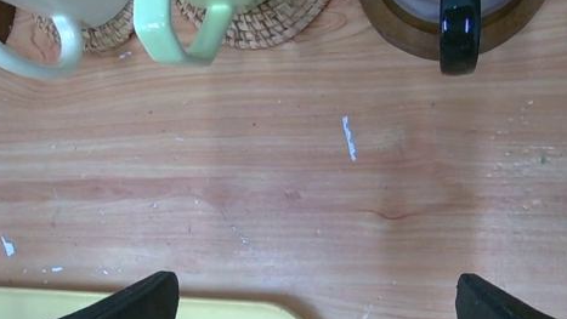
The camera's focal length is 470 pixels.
Left or right: which way must the jaws travel to line up with the woven tan coaster seen at column 102, row 38? Format: JSON
=> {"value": "left"}
Gripper aimed at the brown coaster seen at column 415, row 35, within 3.1 cm? Format: JSON
=> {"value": false}
The woven tan coaster seen at column 102, row 38 — how far ahead of the fingertips along the approach axis? Use centimetres. Format: JSON
=> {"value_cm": 19.9}
The brown coaster seen at column 415, row 35 — depth? Use centimetres. Format: JSON
=> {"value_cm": 25.4}
